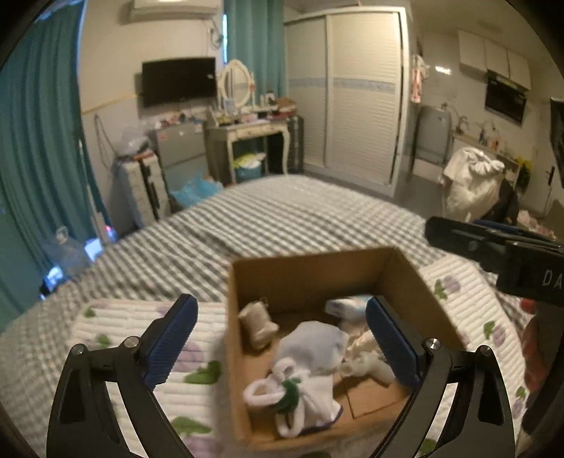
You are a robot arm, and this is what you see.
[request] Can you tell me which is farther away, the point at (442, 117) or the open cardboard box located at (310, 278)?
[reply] The point at (442, 117).
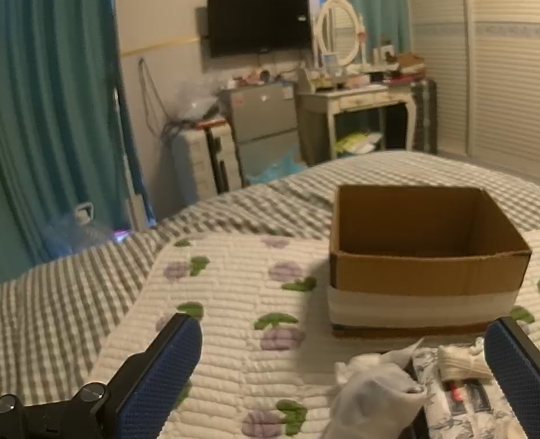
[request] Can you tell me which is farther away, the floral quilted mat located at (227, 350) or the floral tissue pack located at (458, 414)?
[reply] The floral quilted mat.
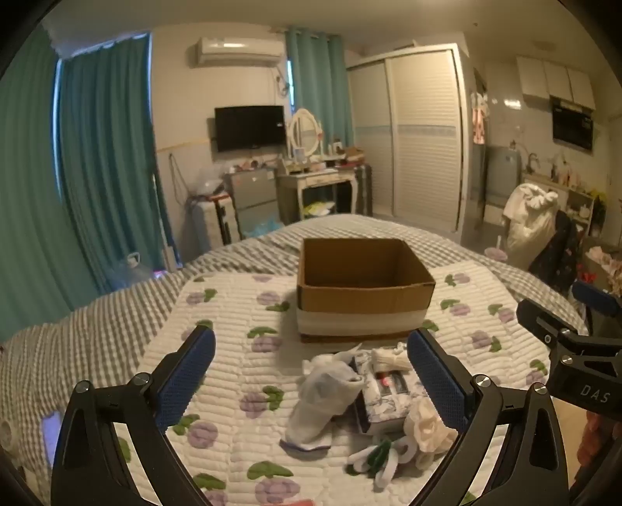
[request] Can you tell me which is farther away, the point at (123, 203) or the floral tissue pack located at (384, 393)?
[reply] The point at (123, 203).
